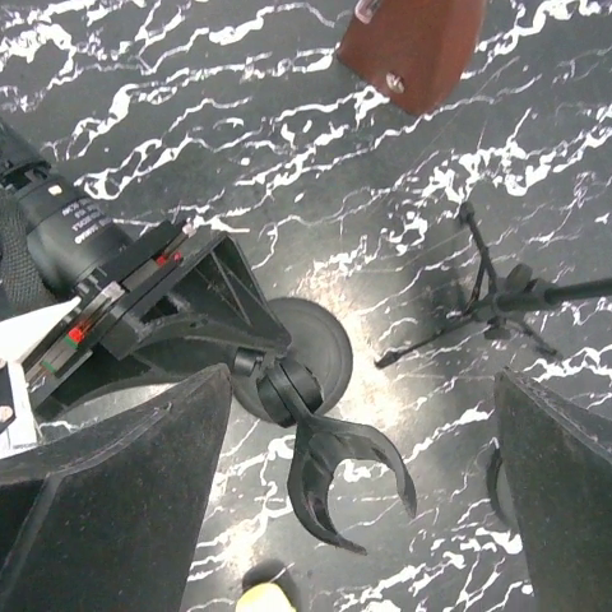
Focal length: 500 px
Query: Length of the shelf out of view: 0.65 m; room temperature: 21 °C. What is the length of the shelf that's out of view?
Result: The shelf is 0.65 m long.
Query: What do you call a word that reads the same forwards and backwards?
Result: A palindrome
Query: How far away along the pointing direction is the small tripod seen at (x=492, y=300) from the gripper fingertips? Use millimetres. A rough figure will do. Just the number.
Result: 186
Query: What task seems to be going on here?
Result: Possibly reaching for the black claw-shaped device
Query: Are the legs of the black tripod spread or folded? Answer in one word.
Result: Spread
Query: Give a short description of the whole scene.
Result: The view looks down on a dark, glossy surface with white marble-like veins. A black device with a curved, claw-shaped part sits near the middle, with a small black tripod to its right and a brown object at the top. Two dark gripper fingers reach in from the lower left and right edges.
